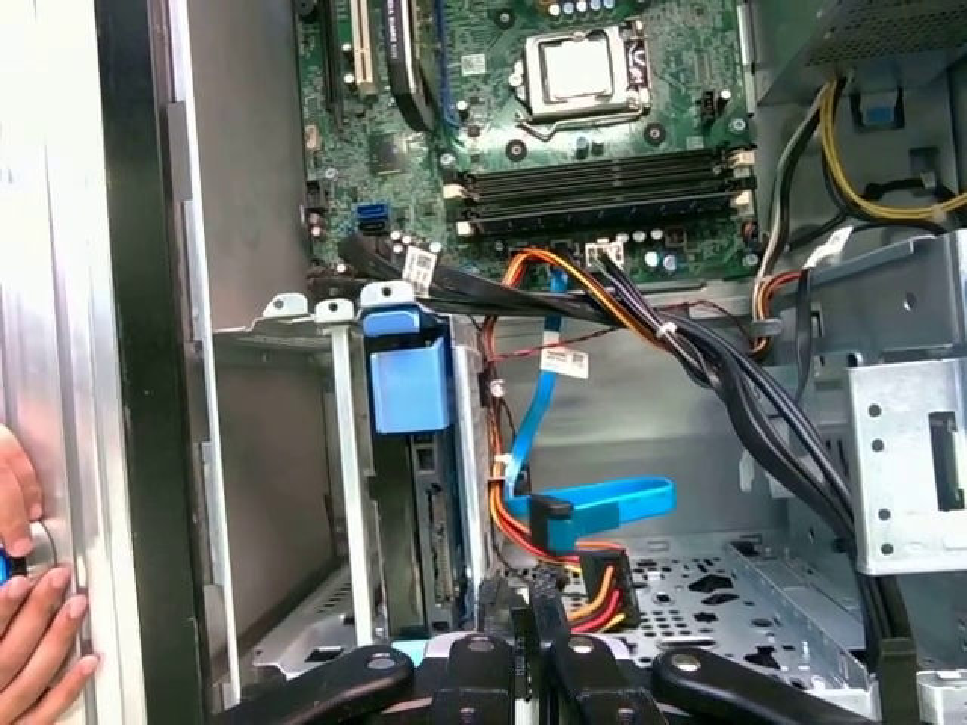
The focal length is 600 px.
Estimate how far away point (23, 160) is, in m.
0.376
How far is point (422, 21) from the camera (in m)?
0.272
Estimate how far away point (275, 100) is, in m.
0.310
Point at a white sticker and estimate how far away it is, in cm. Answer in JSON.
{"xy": [562, 361], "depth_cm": 28.5}
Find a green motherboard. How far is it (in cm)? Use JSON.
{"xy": [590, 121], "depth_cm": 32.3}
